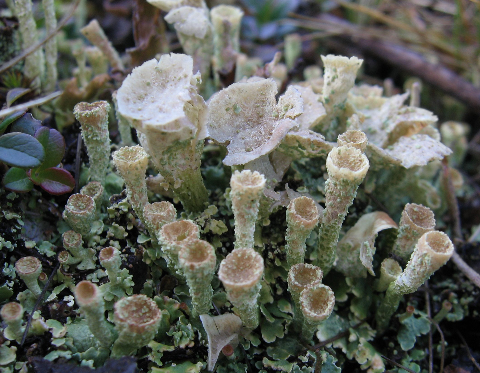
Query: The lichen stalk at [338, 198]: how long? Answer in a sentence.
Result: Measured along its longest side, the lichen stalk at [338, 198] is about 1.8 cm.
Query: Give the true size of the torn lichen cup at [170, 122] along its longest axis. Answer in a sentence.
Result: The estimate for the length of the torn lichen cup at [170, 122] is 2.1 cm.
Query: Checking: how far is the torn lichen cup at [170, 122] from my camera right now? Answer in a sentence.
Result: Looking through the camera, the torn lichen cup at [170, 122] is about 7.1 cm away.
